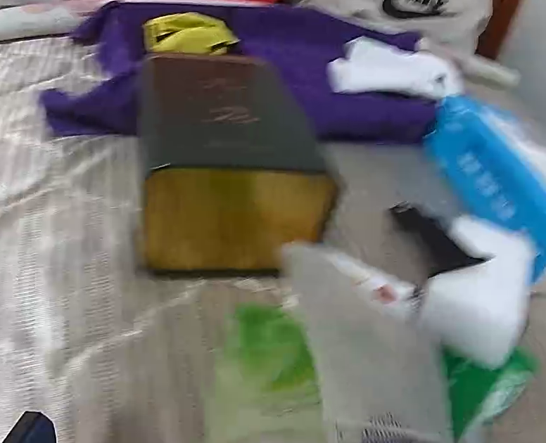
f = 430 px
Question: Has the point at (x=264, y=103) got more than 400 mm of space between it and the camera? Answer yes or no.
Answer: no

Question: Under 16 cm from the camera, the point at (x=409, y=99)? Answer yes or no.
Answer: no

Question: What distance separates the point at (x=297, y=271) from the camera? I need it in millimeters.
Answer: The estimated depth of the point at (x=297, y=271) from the camera is 161 mm.

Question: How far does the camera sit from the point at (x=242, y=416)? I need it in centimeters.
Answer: Seen from the camera, the point at (x=242, y=416) lies at a depth of 13.1 cm.

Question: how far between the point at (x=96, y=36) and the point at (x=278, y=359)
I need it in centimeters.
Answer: Going straight from the point at (x=96, y=36) to the point at (x=278, y=359) covers 36.3 cm.

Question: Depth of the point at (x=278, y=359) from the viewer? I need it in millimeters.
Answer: The point at (x=278, y=359) is at a depth of 148 mm.

